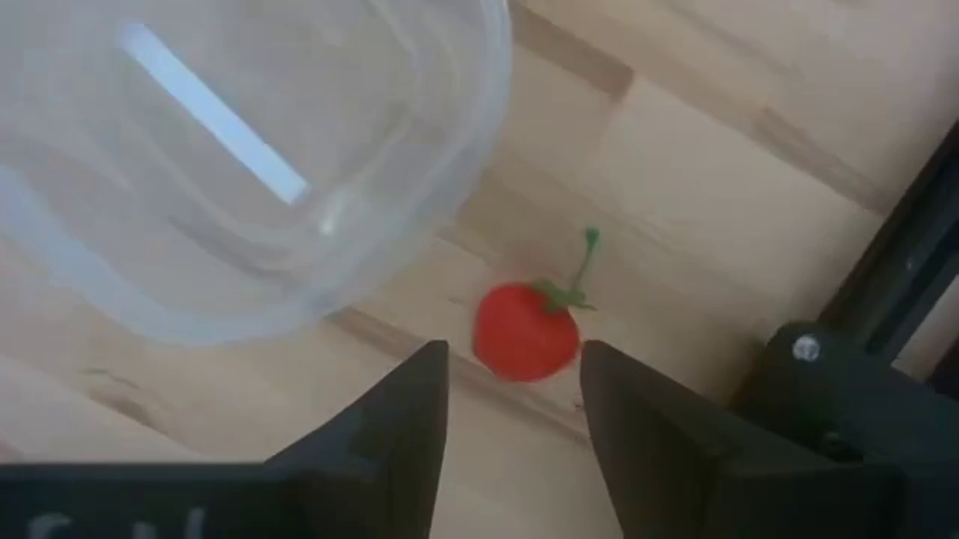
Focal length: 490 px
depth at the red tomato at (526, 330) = 17.7 centimetres
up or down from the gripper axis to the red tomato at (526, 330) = down
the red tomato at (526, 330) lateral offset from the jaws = 0.8 centimetres to the right
